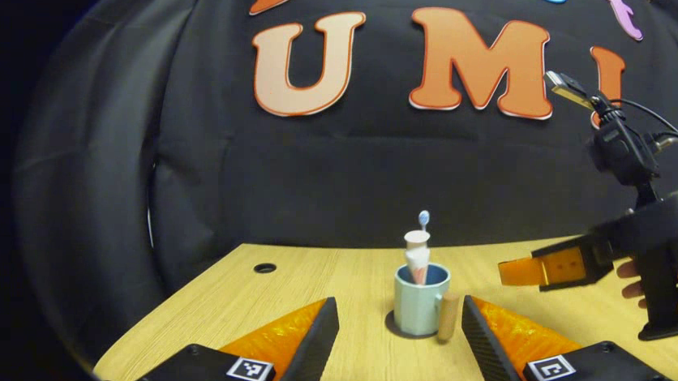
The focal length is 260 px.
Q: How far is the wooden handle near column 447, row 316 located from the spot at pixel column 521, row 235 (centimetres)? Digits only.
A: 50.6
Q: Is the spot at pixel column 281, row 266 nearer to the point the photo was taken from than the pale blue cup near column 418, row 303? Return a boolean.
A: False
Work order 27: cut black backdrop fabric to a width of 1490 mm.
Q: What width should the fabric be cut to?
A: The fabric should be cut to a width of 1490 mm.
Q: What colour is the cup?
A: Pale blue
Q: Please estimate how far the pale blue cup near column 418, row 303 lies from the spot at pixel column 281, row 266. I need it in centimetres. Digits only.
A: 39.0
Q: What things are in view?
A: A wooden table, a cup holding a toothbrush and a tube, robot grippers with orange fingers, and large letters on a black backdrop are in view.
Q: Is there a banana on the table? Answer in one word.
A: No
